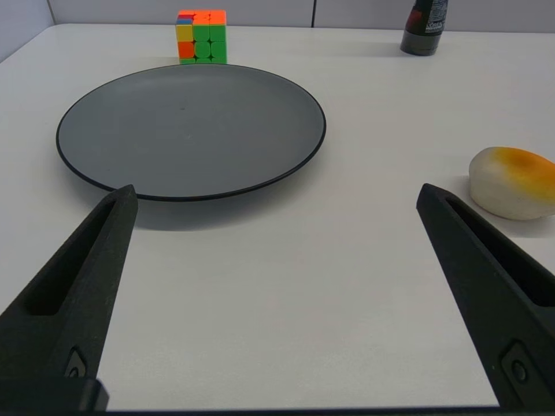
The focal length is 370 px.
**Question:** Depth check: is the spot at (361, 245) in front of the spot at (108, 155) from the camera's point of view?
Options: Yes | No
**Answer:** Yes

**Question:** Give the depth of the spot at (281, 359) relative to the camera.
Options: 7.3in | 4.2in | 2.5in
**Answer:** 7.3in

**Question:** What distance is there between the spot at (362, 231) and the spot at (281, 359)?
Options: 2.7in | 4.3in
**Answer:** 4.3in

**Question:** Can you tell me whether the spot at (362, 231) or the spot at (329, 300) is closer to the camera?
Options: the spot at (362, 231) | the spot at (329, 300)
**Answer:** the spot at (329, 300)

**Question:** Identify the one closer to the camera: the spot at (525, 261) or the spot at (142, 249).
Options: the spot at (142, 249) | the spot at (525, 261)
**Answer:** the spot at (525, 261)

